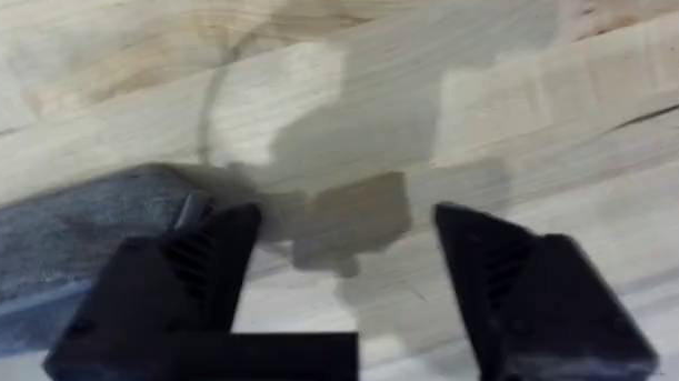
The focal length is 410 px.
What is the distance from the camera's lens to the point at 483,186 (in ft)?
0.86

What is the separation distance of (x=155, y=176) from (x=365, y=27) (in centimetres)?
15.1

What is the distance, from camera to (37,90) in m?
0.24

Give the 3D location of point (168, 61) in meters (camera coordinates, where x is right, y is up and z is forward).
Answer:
(-0.100, 0.076, 0.239)

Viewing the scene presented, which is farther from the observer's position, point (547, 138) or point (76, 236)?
point (547, 138)

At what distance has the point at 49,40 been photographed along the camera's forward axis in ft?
0.77

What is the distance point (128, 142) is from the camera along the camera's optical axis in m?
0.25

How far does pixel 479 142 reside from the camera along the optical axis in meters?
0.25

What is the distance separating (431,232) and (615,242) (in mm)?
126

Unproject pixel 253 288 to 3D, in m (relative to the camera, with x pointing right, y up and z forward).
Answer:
(-0.057, -0.065, 0.274)

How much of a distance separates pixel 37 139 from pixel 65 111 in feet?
0.08

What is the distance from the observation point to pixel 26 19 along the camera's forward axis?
231mm

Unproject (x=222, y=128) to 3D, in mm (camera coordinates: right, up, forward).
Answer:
(-71, 38, 248)

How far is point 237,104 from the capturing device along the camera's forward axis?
0.24m

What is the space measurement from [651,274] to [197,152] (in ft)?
1.04

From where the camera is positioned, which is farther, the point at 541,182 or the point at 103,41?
the point at 541,182

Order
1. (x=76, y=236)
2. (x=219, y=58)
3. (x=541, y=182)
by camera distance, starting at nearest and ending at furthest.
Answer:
(x=76, y=236)
(x=219, y=58)
(x=541, y=182)

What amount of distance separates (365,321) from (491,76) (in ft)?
0.59

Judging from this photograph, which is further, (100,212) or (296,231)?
(296,231)

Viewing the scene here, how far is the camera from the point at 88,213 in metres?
0.22

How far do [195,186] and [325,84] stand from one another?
0.335 feet

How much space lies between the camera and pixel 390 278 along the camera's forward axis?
275mm

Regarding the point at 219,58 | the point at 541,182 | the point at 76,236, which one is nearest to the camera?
the point at 76,236
